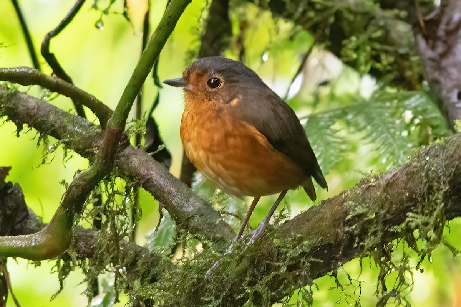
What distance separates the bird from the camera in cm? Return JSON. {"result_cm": 39.5}
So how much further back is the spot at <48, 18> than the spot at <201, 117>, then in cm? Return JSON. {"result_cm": 13.0}
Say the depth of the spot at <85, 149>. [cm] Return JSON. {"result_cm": 40.2}
